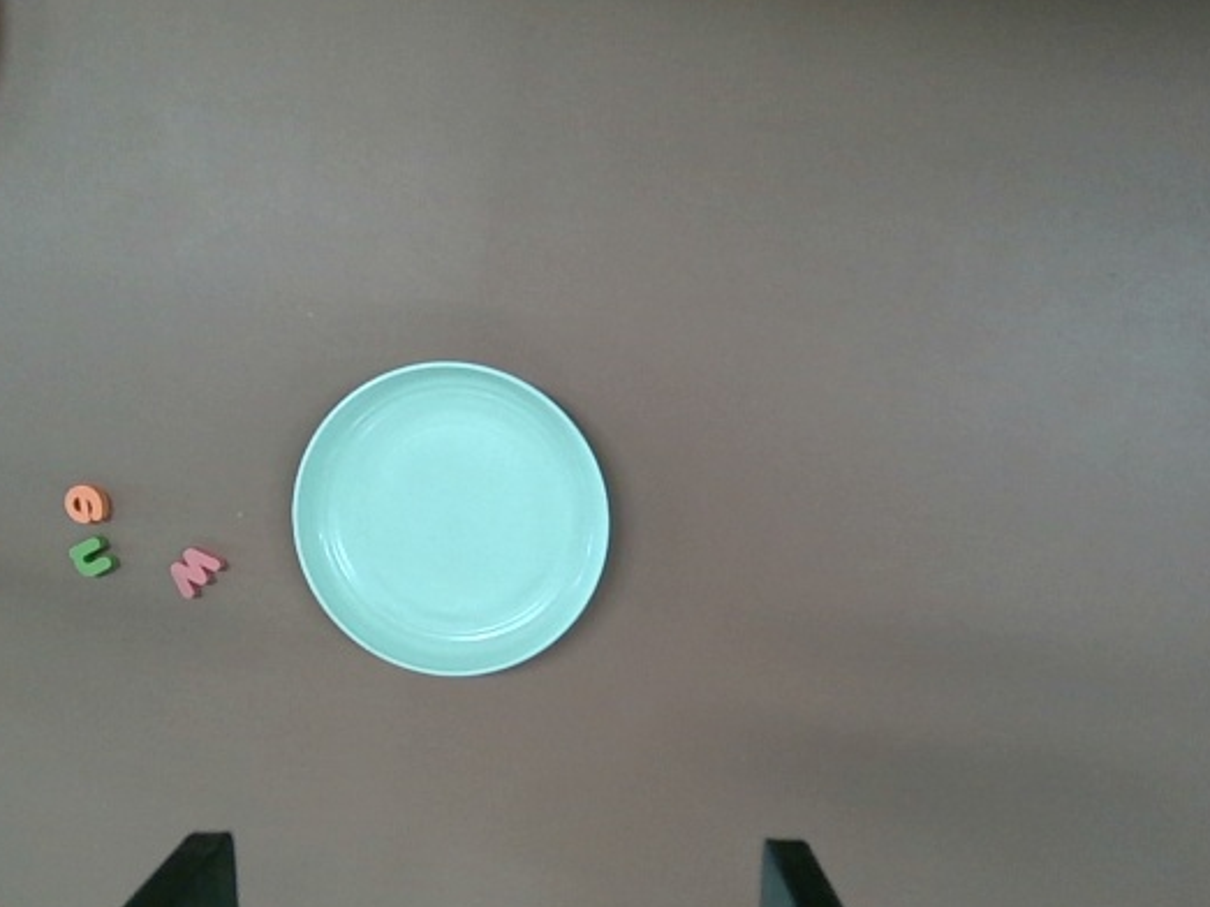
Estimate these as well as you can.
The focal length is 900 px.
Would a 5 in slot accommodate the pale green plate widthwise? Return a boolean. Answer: false
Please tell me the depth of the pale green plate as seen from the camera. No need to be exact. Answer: 23 in
